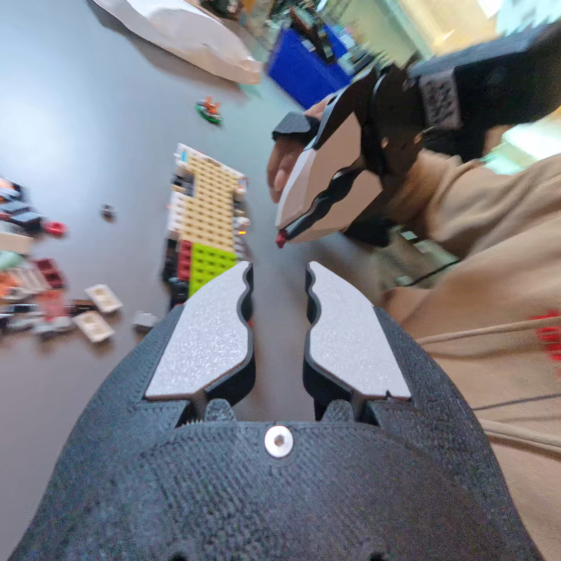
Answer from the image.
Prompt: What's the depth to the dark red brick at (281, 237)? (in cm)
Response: 17.2 centimetres

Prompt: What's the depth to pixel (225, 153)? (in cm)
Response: 29.0 centimetres

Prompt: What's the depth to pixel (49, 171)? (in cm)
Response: 15.4 centimetres

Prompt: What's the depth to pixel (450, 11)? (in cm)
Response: 356.4 centimetres

